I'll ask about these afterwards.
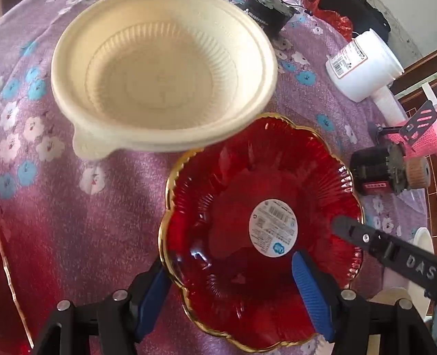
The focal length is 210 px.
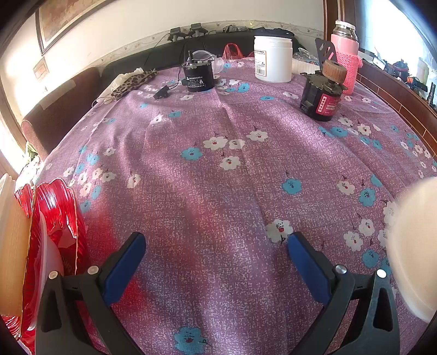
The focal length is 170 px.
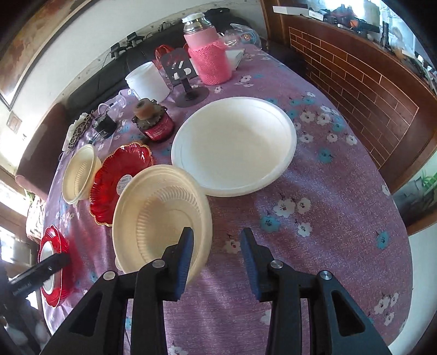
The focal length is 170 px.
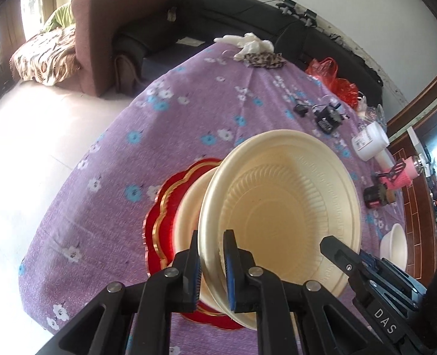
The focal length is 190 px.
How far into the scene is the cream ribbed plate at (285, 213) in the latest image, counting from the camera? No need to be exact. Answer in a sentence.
The cream ribbed plate at (285, 213) in the latest image sits about 156mm away.
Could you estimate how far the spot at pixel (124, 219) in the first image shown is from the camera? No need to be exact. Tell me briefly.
115mm, roughly.
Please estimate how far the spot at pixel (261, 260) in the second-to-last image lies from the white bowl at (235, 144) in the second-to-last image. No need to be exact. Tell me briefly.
Roughly 188mm in a straight line.
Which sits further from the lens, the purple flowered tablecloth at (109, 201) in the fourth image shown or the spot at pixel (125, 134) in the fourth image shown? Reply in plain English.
Farther: the spot at pixel (125, 134) in the fourth image shown
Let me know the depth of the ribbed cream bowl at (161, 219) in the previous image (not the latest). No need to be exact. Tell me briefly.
Roughly 220mm.
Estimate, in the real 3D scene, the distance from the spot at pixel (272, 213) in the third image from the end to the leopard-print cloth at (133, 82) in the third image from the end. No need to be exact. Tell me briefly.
Looks like 519mm.
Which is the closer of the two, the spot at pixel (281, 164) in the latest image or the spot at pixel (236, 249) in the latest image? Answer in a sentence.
The spot at pixel (236, 249) in the latest image is in front.
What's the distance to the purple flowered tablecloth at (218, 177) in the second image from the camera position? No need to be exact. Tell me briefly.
Looks like 153mm.
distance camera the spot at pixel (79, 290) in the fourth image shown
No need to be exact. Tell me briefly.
About 145mm from the camera.
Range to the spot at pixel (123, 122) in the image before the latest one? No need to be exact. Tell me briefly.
379mm.
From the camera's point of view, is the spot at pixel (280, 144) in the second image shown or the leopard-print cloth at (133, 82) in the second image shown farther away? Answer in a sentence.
The leopard-print cloth at (133, 82) in the second image shown sits farther back.
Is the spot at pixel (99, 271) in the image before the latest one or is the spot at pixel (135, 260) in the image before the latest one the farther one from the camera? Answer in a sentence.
The spot at pixel (99, 271) in the image before the latest one is deeper.
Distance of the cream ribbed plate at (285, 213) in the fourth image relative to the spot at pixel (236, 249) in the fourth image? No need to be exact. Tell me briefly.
Roughly 79mm in a straight line.
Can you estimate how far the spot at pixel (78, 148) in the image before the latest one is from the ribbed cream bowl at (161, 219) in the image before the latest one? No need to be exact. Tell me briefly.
About 517mm.
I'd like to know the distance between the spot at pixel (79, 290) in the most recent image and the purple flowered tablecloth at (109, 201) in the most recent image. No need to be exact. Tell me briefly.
Approximately 124mm.
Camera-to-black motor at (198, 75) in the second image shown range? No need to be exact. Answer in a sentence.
That's 272mm.
